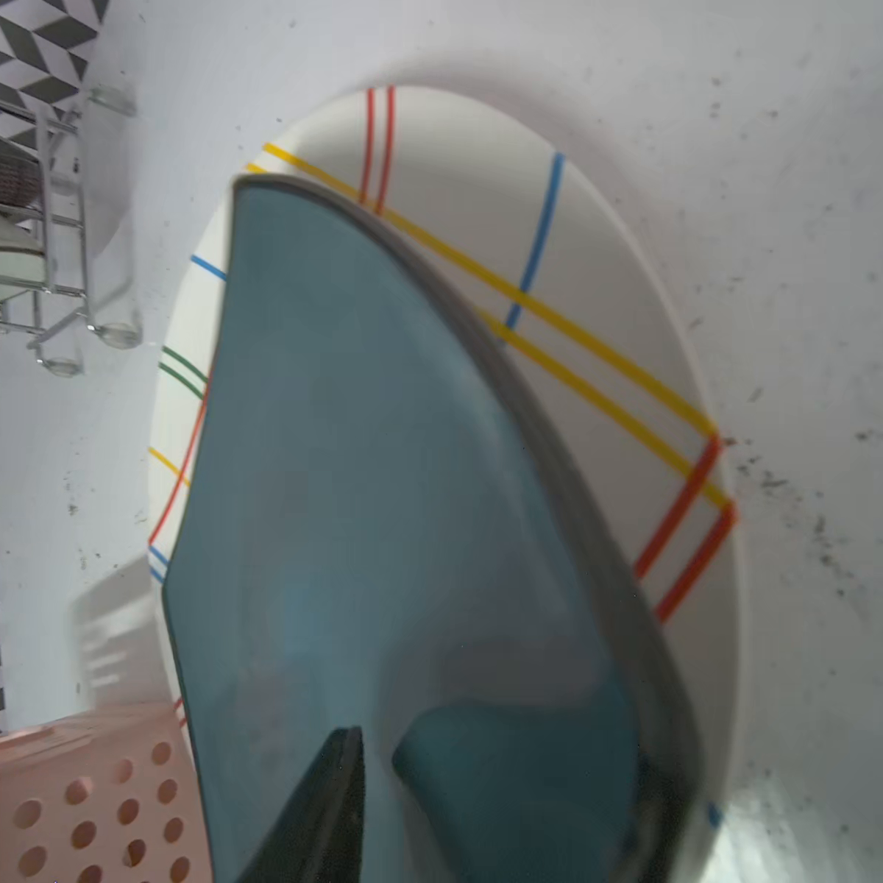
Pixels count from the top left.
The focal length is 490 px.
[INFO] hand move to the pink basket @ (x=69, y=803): left: 12.7 cm / down: 10.5 cm / forward: 4.9 cm
